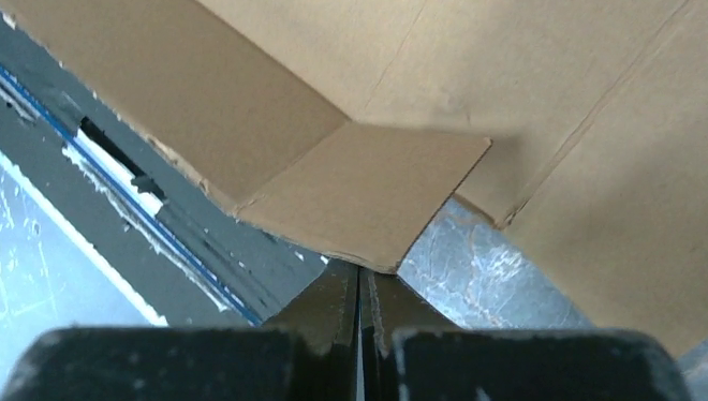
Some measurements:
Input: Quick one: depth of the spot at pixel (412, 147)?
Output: Approximately 6.0 inches.
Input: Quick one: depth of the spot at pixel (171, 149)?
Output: Approximately 5.8 inches.
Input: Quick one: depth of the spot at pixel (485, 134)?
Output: Approximately 5.9 inches.
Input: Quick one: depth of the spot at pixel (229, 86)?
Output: Approximately 6.6 inches.
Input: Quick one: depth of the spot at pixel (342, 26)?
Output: Approximately 6.4 inches.
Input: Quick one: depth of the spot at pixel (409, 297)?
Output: Approximately 3.7 inches.
